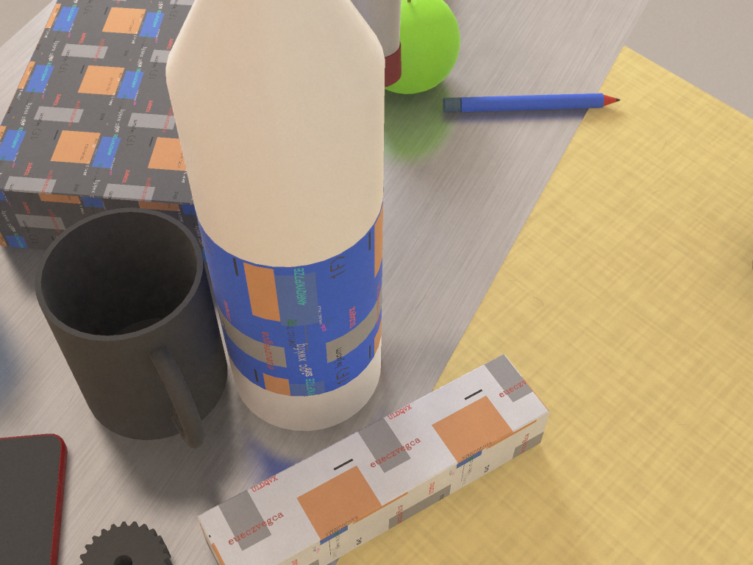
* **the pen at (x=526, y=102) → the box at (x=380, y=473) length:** 32.1 cm
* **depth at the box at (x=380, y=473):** 49.7 cm
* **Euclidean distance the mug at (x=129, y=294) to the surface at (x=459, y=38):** 29.7 cm
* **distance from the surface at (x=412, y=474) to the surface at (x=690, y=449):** 16.7 cm
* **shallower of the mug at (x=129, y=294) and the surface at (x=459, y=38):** the mug at (x=129, y=294)
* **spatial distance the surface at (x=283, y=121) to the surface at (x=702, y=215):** 38.2 cm
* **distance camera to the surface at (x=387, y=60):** 49.7 cm
